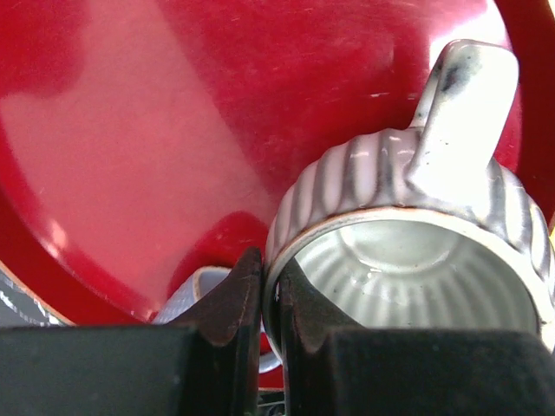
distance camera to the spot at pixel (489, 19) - 141 mm.
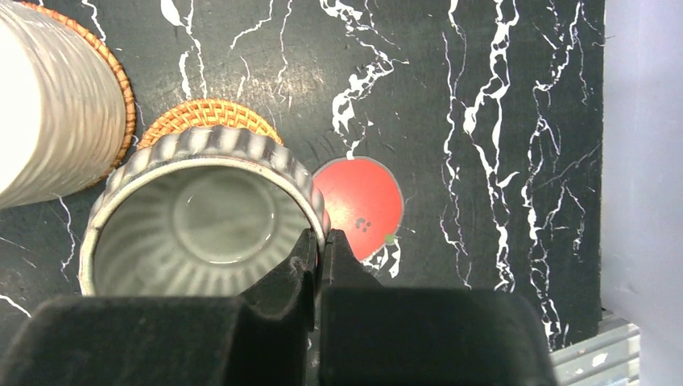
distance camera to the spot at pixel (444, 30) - 260 mm.
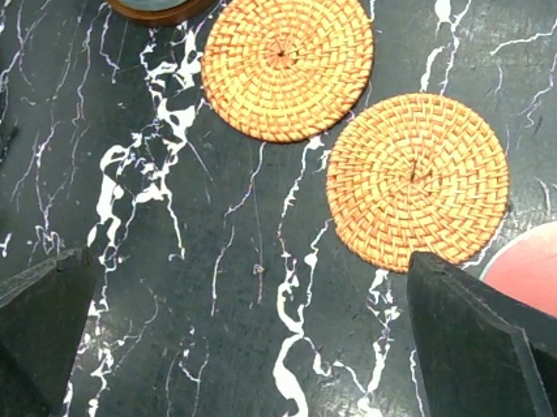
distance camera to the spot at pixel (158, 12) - 366 mm.
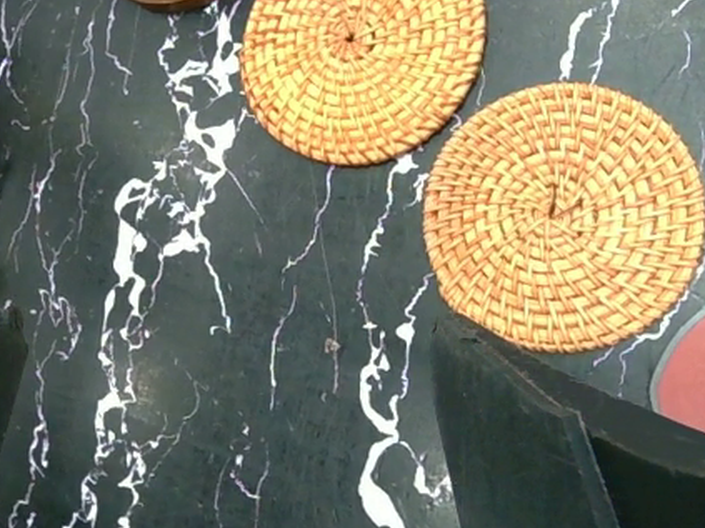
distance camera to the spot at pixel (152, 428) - 330 mm.
